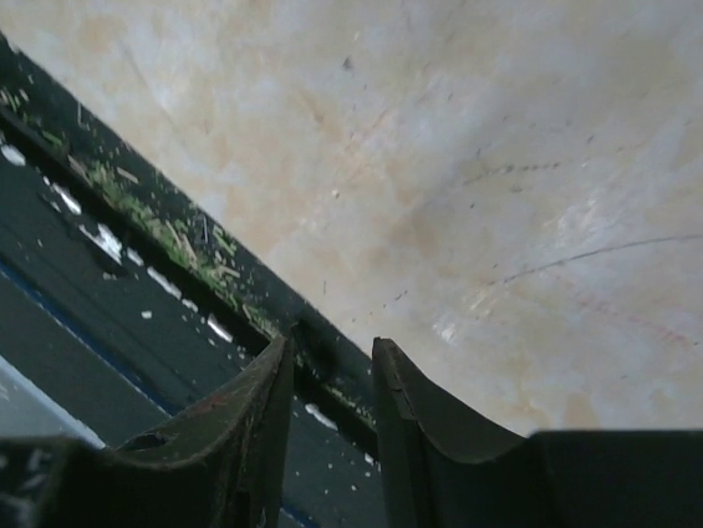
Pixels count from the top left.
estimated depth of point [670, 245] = 0.167 m.
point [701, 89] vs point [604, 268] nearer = Point [701, 89].
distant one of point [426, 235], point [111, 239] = Point [111, 239].
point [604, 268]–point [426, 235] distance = 0.065 m.
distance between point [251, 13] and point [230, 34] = 0.011 m.
